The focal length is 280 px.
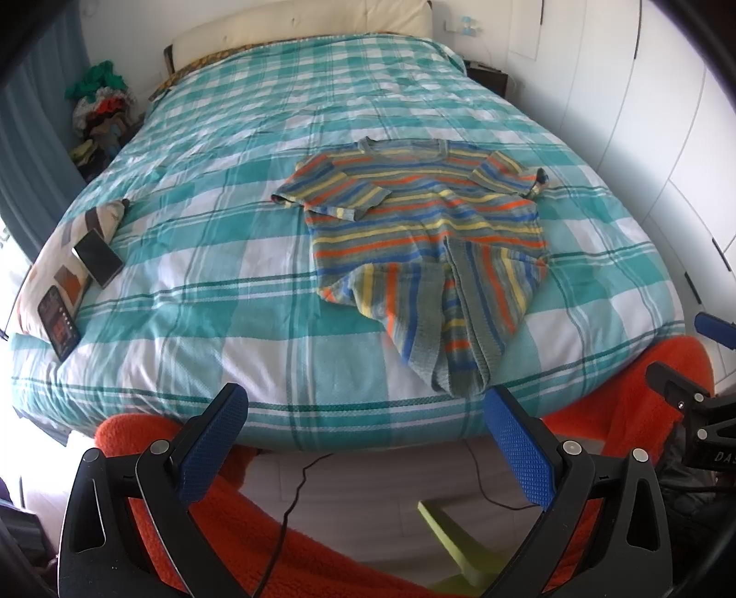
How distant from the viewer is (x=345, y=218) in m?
0.394

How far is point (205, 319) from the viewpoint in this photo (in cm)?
31.4

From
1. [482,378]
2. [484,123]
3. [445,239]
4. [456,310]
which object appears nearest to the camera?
[482,378]

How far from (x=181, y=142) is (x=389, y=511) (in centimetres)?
127.1

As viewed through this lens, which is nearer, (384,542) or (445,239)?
(445,239)

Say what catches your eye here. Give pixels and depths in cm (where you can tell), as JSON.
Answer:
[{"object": "patterned pillow", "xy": [99, 221]}, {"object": "small striped knit sweater", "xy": [428, 230], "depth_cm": 37.5}, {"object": "cable", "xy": [299, 487]}, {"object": "teal checked bedspread", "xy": [207, 285], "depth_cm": 34.7}]

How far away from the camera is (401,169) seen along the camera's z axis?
465mm

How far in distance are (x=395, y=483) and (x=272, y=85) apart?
1.577 metres

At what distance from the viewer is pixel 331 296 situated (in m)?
0.318

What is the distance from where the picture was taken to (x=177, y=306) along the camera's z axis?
329 mm

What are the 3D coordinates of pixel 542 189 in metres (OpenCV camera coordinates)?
(0.339, -0.221, 0.433)

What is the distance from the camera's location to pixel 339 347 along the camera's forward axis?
0.947ft

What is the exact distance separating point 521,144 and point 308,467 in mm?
957

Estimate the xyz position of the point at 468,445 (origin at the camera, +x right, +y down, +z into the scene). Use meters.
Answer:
(0.272, 0.366, 0.641)

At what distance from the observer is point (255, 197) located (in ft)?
1.474

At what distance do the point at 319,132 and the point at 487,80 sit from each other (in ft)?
4.814

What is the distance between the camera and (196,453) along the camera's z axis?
0.067 meters

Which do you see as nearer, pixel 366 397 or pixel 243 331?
pixel 366 397
